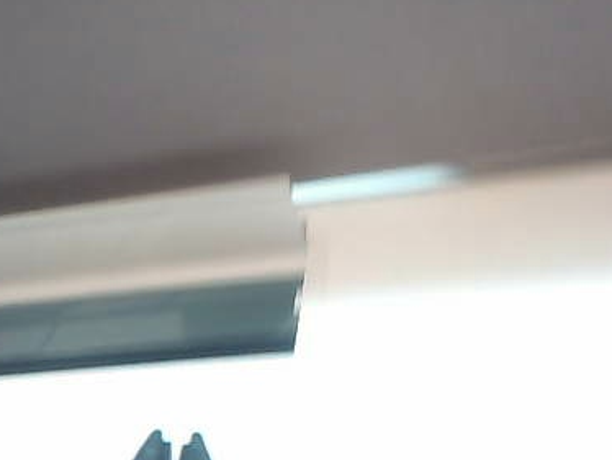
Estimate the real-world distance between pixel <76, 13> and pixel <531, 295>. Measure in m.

0.323 m

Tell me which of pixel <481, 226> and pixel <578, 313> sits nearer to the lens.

pixel <578, 313>

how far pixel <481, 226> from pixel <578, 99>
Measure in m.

0.103 m

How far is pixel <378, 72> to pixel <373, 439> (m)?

0.228 m

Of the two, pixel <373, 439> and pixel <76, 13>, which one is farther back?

pixel <76, 13>

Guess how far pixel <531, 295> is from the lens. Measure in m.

0.432 m

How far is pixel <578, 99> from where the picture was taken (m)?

0.489 m

